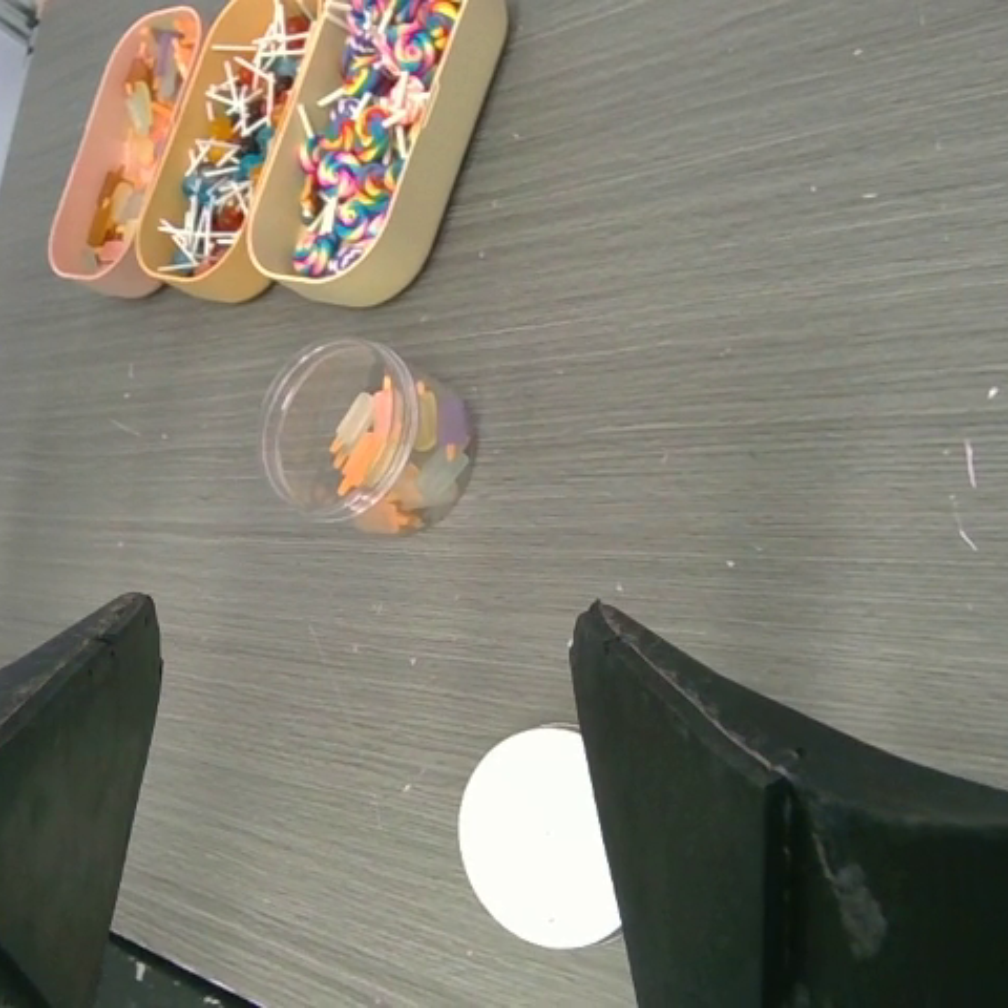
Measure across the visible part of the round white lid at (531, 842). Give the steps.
True size ≈ 7.9 cm
Opposite edges: (509, 739), (554, 948)
Size in the image = √((554 - 509)² + (948 - 739)²) = 214 px
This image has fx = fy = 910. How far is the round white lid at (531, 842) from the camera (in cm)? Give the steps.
Distance = focal length × true size / size in the image = 910 × 7.9 / 214 = 33.6 cm
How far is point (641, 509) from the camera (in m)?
0.369
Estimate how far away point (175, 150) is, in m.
0.562
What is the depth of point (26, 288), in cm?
71.4
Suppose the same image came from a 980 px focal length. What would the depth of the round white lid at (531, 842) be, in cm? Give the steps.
Distance = focal length × true size / size in the image = 980 × 7.9 / 214 = 36.2 cm
